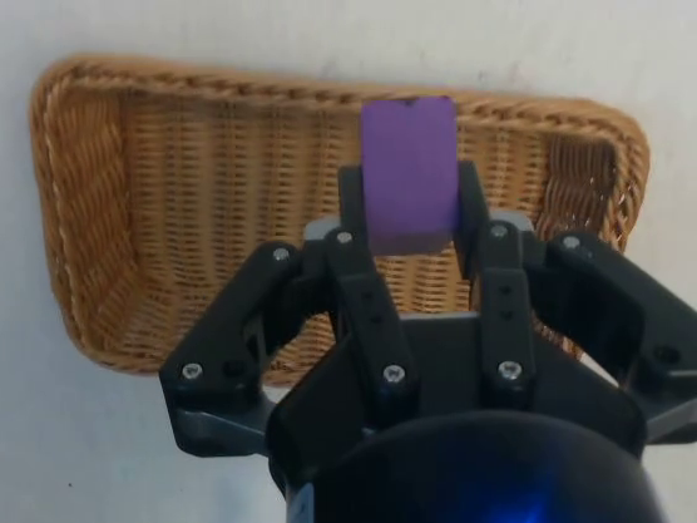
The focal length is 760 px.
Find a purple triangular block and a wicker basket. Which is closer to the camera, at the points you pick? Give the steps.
Purple triangular block: pixel (409, 172), depth ≈ 20.2 cm
Wicker basket: pixel (196, 201), depth ≈ 44.1 cm
Depths: 20.2 < 44.1
Closer: purple triangular block
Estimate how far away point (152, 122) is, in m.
0.42
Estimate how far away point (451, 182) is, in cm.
20.2
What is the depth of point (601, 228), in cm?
38.7
